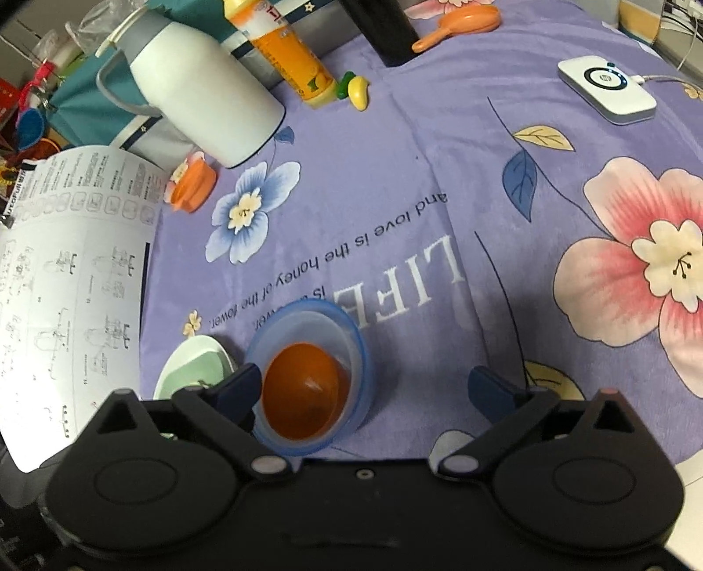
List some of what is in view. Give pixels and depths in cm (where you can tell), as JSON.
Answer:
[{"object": "orange bowl", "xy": [303, 391], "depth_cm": 16.0}, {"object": "blue bowl", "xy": [347, 338], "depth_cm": 15.0}, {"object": "printed sheet", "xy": [65, 281]}]

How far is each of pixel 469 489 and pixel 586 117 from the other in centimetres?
28.9

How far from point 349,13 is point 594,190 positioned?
359 mm

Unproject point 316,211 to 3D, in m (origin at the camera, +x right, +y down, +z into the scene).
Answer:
(-0.047, -0.079, 0.320)

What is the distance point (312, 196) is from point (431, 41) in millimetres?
264

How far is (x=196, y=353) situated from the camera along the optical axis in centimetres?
31.2

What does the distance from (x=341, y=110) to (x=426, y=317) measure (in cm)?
30.5

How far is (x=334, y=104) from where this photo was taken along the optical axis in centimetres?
38.8

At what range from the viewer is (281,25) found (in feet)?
0.963

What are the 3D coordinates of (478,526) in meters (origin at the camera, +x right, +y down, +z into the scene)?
(0.018, 0.037, 0.039)

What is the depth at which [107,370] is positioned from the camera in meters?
0.399

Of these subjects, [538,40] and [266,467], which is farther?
[538,40]

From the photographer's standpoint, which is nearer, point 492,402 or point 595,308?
point 492,402

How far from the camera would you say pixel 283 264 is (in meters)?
0.312

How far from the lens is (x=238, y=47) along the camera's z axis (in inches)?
15.88

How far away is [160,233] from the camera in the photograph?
1.694 ft

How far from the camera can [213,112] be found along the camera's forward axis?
38.4cm

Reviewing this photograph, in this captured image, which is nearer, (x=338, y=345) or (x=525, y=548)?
(x=525, y=548)
